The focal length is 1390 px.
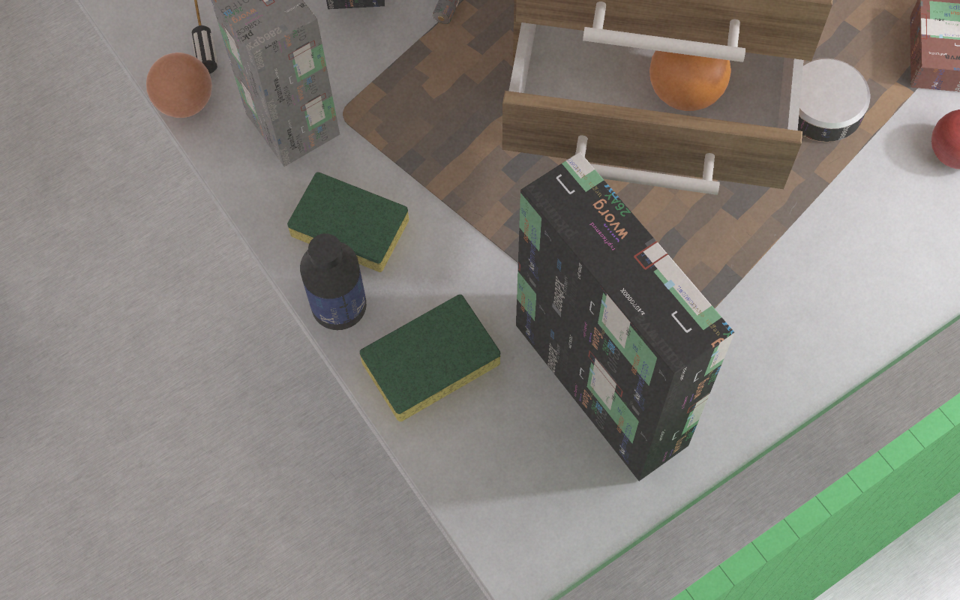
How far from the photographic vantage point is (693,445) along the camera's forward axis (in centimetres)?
131.3

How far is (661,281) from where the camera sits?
1074 mm

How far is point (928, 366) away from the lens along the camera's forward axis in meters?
2.277

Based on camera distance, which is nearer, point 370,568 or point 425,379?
point 425,379

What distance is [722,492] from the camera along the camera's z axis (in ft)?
7.196

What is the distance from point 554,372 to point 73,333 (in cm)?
123.2

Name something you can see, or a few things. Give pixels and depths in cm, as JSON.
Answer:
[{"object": "sponge", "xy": [349, 219], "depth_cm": 138.4}, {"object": "screwdriver", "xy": [204, 44], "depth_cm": 147.7}]

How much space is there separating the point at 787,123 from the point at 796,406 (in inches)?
12.09

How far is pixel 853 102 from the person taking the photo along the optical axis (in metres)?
1.422

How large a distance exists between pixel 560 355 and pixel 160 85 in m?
0.497

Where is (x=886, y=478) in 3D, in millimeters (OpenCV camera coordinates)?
(341, 150, 1172)

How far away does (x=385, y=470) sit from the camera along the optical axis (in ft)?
7.261

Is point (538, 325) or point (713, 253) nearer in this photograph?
point (538, 325)

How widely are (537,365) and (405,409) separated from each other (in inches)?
5.47

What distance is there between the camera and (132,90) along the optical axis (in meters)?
2.508

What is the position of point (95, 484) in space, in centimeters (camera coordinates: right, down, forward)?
(-60.9, 29.3, 220.8)

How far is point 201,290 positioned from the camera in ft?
7.692

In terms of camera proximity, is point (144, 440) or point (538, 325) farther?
point (144, 440)
